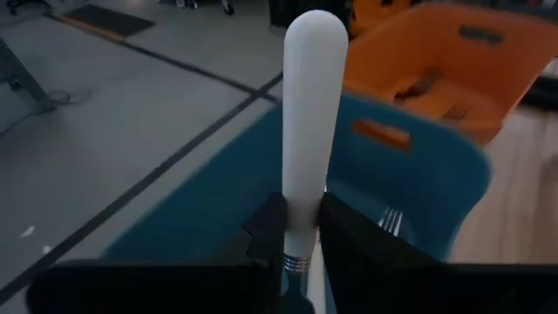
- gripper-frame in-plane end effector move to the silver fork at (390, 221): right 11 centimeters, down 11 centimeters
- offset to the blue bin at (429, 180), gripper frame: right 13 centimeters, down 5 centimeters, forward 14 centimeters
